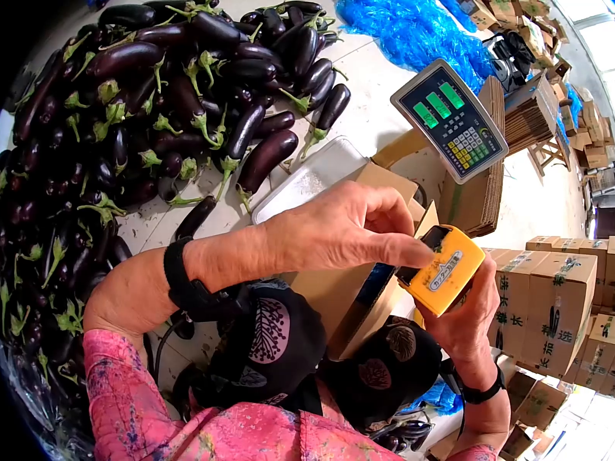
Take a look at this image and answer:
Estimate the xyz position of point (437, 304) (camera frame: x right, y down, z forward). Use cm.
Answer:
(9.5, 5.5, 15.1)

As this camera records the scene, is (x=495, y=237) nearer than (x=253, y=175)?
No

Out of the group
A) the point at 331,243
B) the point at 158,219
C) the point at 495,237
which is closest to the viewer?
the point at 331,243

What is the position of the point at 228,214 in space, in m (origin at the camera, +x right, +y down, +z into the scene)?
(-0.209, -0.043, 0.605)

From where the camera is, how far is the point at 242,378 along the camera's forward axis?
0.22 m

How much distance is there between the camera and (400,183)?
1.035 ft

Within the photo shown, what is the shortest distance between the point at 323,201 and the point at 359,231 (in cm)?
3.4

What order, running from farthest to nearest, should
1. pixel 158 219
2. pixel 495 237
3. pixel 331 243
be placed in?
pixel 495 237
pixel 158 219
pixel 331 243

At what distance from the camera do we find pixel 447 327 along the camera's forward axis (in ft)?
0.64

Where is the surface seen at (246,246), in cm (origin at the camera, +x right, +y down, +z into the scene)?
(-4.4, 1.1, 16.5)

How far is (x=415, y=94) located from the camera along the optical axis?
0.37 meters

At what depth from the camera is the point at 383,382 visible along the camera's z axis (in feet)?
0.83

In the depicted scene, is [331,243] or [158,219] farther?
[158,219]

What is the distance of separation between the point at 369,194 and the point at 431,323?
5.90 inches

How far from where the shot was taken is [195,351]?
1.816 ft

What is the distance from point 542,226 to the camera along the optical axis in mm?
1033

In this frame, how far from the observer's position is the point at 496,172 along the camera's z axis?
1.235 ft

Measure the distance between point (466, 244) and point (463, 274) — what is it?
23mm

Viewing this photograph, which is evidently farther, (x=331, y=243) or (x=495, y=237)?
(x=495, y=237)

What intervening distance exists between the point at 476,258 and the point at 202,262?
0.21 meters

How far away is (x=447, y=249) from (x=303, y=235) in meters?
0.11

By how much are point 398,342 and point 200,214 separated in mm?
529

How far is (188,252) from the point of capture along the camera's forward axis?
0.545ft
